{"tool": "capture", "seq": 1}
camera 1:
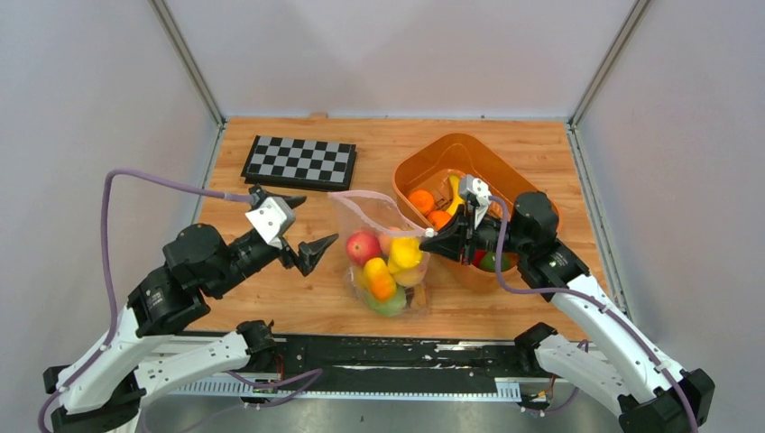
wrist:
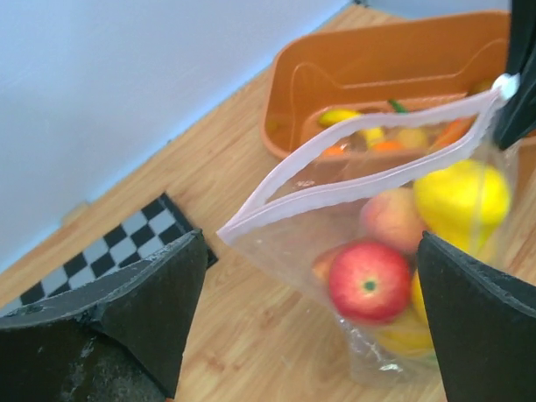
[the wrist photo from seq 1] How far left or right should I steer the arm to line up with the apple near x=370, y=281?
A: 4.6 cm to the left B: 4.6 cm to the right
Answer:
B
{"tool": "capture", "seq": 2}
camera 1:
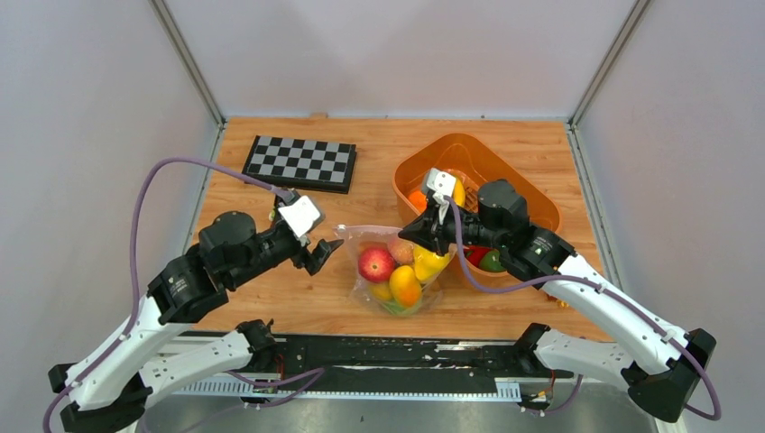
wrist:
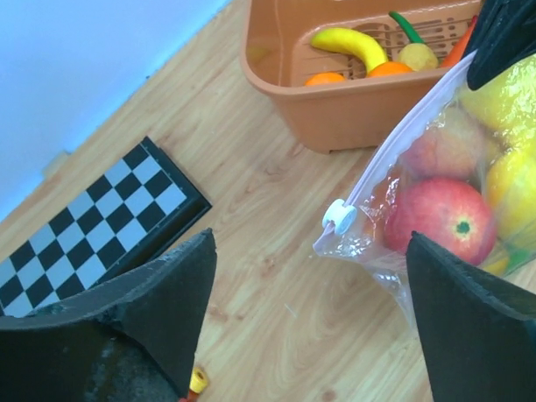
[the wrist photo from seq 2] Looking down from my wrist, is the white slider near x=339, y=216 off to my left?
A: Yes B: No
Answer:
B
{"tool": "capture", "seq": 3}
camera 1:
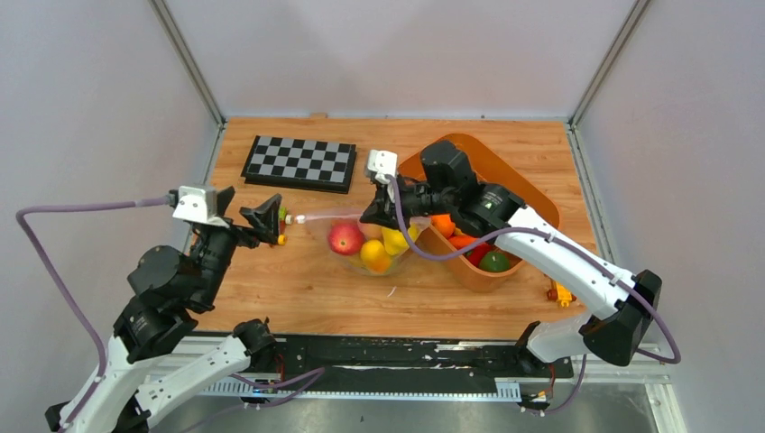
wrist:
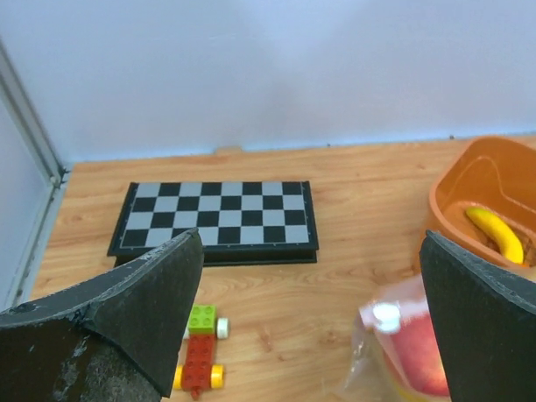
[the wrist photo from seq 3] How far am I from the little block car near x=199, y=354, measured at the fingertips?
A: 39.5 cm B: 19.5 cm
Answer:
A
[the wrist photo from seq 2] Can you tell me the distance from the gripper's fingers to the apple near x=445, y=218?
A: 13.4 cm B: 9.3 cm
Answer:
A
